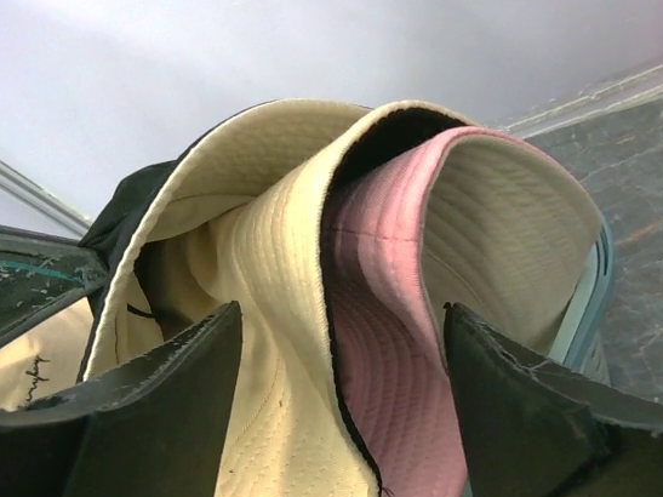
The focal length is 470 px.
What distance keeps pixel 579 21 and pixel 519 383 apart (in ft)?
1.487

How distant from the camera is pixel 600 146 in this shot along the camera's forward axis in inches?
17.84

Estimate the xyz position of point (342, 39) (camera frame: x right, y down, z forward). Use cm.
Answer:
(1.1, -21.0, 48.1)

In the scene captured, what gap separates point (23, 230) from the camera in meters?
0.174

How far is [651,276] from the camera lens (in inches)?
14.09

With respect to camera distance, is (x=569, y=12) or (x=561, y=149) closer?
(x=569, y=12)

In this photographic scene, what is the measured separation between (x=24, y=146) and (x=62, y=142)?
0.086 meters

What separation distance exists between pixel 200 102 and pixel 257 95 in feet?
0.265

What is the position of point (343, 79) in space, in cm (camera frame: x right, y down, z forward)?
(1.4, -18.3, 51.9)

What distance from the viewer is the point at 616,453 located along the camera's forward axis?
5.1cm

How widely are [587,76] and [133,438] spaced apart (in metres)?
0.528

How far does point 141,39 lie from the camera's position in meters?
0.535

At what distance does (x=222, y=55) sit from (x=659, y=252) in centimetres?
46.7

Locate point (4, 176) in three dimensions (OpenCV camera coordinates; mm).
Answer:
(-569, -125, 840)

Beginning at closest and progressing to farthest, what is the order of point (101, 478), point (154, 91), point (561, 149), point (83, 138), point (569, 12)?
point (101, 478)
point (569, 12)
point (561, 149)
point (154, 91)
point (83, 138)

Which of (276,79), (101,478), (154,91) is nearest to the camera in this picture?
(101,478)

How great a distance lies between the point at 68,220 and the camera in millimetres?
915

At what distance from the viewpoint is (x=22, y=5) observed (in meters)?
0.534

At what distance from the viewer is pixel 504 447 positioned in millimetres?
87

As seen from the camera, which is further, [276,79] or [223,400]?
[276,79]

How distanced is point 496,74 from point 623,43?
11.5cm

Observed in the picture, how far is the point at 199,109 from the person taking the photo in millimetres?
604

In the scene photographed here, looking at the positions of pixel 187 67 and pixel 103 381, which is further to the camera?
pixel 187 67
